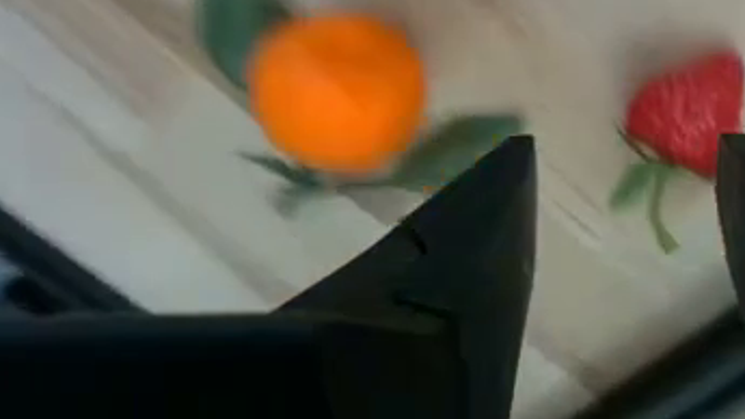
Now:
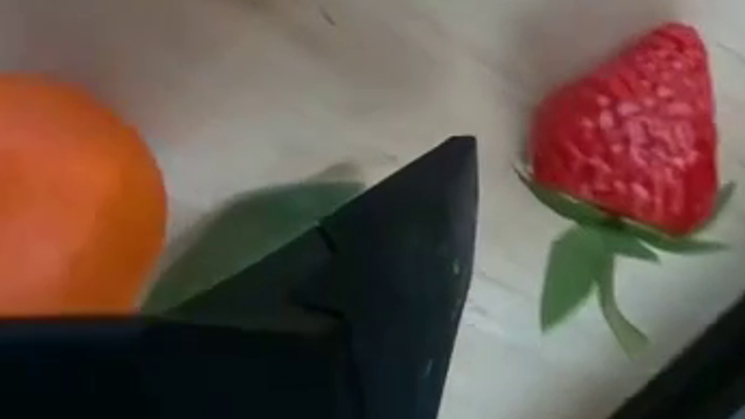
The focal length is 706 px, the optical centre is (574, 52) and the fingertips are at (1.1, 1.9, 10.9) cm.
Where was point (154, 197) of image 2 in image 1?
[418, 105]
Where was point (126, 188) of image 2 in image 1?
[405, 99]
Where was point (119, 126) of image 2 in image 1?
[412, 61]
